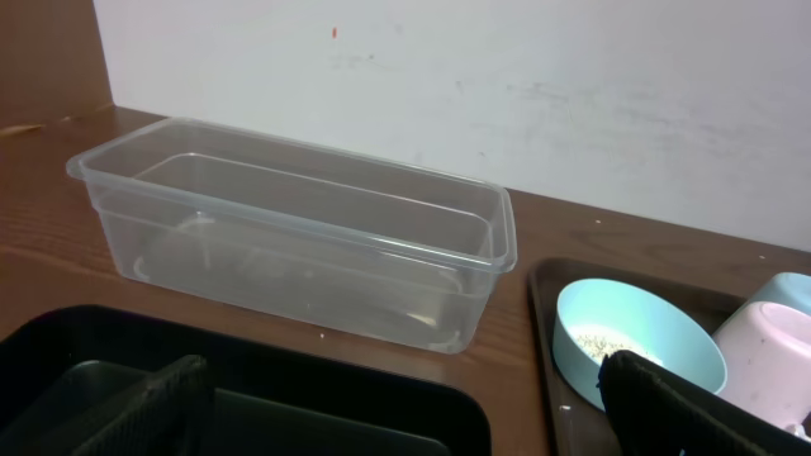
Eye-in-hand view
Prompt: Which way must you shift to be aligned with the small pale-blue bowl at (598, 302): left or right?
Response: right

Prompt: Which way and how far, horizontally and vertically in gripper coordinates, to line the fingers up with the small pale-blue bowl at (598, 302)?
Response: 16.8 cm right, then 14.5 cm down

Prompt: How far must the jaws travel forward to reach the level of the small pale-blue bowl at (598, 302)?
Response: 22.6 cm

